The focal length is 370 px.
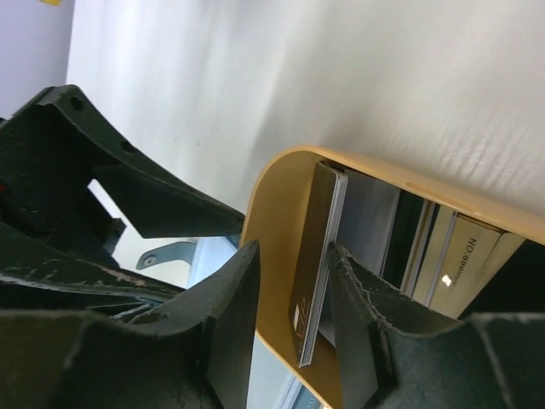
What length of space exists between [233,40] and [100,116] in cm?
12.4

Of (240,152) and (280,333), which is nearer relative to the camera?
(280,333)

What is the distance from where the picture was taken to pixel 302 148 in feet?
0.540

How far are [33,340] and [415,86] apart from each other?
0.570 feet

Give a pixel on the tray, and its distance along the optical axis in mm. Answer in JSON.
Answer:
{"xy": [275, 205], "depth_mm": 194}

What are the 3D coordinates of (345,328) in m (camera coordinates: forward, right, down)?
(0.095, 0.019, 0.032)

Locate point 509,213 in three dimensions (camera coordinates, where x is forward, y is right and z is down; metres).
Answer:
(0.120, 0.081, 0.003)

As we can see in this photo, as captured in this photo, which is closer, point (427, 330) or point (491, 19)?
point (427, 330)

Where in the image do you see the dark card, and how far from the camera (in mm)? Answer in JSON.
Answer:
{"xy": [318, 248], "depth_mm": 164}

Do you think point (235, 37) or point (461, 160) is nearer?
point (461, 160)

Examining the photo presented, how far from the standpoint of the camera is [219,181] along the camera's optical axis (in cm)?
29.5

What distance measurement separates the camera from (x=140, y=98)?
41.3cm

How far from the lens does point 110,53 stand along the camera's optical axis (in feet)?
1.599

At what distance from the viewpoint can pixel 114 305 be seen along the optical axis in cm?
17.8

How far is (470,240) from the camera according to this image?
13.2 centimetres

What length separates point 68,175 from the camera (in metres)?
0.199

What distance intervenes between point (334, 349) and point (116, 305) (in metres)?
0.106

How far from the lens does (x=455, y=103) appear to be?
0.505 ft

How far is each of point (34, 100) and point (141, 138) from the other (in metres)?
0.226
